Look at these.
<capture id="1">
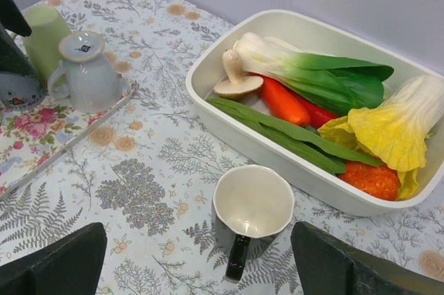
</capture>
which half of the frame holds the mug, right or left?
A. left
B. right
A
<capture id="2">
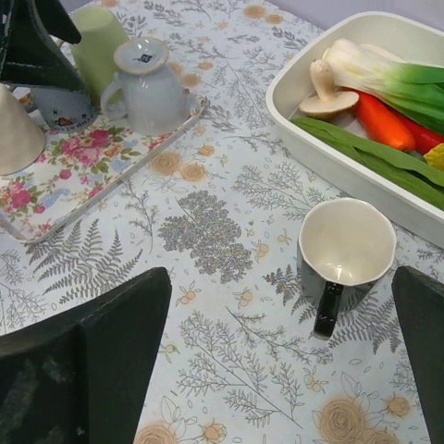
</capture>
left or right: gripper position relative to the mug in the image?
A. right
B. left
A
